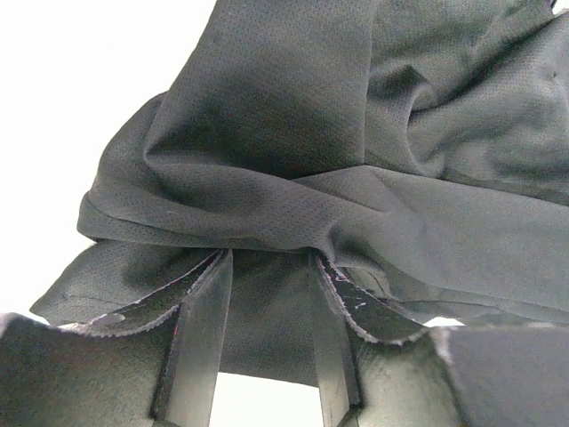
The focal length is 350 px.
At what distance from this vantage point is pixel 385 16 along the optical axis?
5.45 inches

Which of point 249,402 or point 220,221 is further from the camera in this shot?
point 249,402

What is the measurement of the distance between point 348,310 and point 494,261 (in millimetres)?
145

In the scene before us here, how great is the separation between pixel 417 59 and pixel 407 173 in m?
0.05

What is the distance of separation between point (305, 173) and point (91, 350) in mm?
113

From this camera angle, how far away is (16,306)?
5.96 inches

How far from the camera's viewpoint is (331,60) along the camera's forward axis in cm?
12.1

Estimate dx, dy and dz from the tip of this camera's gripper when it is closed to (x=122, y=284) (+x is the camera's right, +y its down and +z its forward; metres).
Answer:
(-0.064, 0.012, 0.001)

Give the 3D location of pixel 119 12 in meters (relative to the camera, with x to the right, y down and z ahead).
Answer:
(-0.058, -0.072, 0.123)

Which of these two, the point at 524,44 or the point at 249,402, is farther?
the point at 249,402

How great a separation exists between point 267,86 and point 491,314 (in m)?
0.21

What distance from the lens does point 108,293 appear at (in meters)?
0.15

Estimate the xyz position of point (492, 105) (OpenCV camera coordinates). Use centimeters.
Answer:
(9.4, -4.9, 15.4)

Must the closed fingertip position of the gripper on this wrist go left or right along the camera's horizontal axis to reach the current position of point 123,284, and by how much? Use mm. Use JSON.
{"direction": "left", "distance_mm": 64}

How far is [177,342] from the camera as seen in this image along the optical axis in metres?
0.07

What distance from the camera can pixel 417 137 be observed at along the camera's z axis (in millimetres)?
156

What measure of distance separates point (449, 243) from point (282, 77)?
0.12 meters

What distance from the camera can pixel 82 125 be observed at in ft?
0.43

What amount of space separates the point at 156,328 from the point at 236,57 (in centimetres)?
8.6

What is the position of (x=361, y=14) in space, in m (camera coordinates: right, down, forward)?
(0.027, -0.069, 0.119)

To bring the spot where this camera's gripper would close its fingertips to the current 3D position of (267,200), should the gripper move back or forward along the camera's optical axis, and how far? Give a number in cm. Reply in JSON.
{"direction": "back", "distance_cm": 2.4}

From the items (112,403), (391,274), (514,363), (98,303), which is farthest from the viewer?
(391,274)

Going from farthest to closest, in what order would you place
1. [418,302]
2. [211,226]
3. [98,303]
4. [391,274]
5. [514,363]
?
[418,302], [391,274], [98,303], [211,226], [514,363]

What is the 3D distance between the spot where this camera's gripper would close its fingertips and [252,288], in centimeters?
2.8

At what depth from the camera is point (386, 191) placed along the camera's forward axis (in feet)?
0.49

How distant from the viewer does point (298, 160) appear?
14.1 cm

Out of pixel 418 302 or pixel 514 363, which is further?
pixel 418 302
